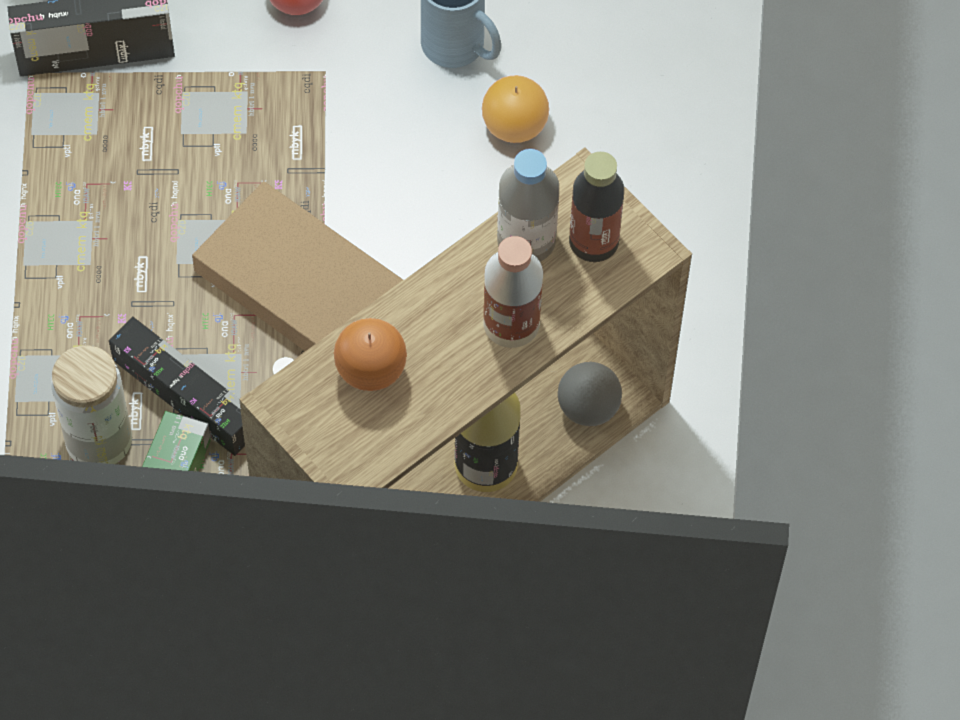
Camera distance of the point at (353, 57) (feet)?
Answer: 11.0 ft
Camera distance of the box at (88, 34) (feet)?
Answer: 10.8 ft
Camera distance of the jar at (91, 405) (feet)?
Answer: 9.8 ft
